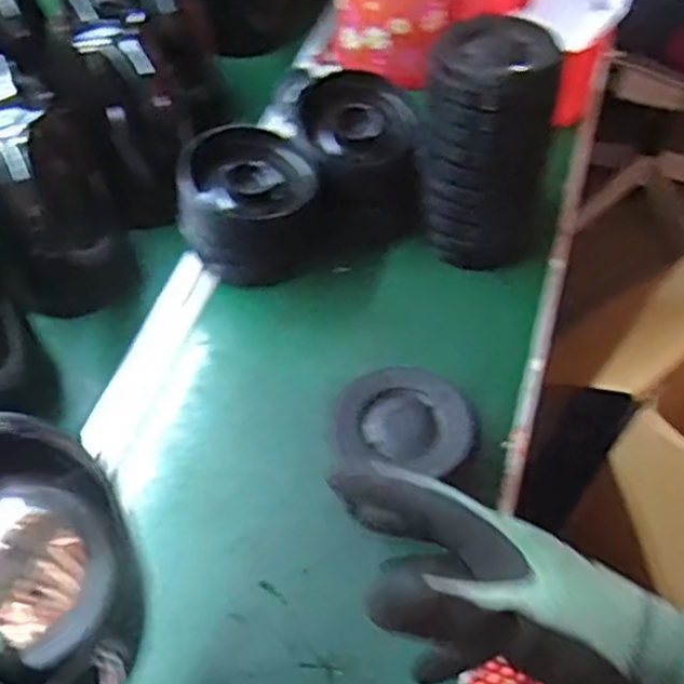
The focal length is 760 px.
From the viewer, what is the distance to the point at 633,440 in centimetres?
72.3

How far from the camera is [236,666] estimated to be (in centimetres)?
55.4

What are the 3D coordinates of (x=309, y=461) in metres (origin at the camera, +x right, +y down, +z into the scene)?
(-0.028, 0.106, 0.664)

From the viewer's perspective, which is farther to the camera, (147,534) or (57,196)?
(57,196)

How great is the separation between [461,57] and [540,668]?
53.9cm

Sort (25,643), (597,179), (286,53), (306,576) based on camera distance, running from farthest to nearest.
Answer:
1. (597,179)
2. (286,53)
3. (306,576)
4. (25,643)

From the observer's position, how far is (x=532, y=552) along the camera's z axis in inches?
12.41

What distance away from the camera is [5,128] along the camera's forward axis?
2.120ft

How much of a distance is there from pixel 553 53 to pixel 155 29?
1.258 feet

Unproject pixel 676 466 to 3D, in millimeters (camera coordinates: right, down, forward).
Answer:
(312, 116, 696)

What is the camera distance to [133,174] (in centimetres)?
79.3

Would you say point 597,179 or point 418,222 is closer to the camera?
point 418,222

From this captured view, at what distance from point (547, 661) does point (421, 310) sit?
0.502 metres

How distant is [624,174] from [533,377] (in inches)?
54.77

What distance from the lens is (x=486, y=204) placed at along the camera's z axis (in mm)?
739

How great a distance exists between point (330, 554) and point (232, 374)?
0.681ft

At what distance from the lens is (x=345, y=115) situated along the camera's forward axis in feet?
2.526

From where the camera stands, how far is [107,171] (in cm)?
75.7

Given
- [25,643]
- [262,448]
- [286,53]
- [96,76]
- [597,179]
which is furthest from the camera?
[597,179]

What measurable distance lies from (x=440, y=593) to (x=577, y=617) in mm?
55

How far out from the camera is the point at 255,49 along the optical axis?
44.08 inches

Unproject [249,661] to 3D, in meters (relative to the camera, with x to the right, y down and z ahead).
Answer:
(-0.070, 0.240, 0.557)

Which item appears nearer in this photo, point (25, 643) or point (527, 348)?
point (25, 643)
